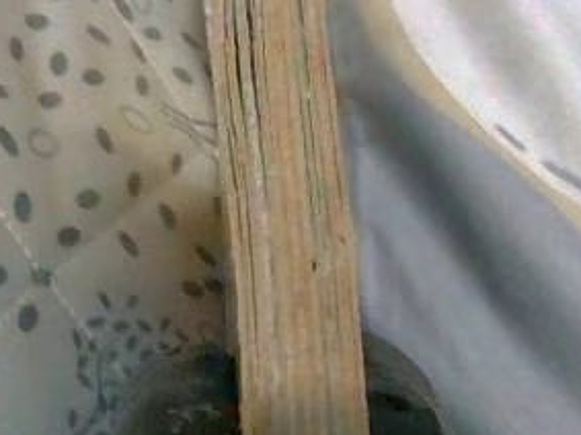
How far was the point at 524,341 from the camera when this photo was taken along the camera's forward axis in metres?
0.183

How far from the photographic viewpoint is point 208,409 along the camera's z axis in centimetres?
6.8

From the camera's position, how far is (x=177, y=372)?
76 mm

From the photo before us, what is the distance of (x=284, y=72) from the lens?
0.255 feet

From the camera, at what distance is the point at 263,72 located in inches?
3.07

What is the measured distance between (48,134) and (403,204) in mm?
88

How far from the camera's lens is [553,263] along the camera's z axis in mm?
184

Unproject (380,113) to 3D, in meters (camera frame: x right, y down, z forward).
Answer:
(0.022, -0.025, 0.219)

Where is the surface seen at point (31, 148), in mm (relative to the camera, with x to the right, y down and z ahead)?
(-50, -13, 159)

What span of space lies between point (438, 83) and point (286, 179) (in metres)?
0.147

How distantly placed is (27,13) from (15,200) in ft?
0.167

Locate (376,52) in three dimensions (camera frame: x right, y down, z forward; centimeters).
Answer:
(2.1, -4.1, 22.3)

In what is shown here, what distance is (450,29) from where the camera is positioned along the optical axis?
214 mm

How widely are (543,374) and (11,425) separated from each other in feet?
0.362

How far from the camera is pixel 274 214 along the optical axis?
0.070m

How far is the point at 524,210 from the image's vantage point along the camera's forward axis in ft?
0.627
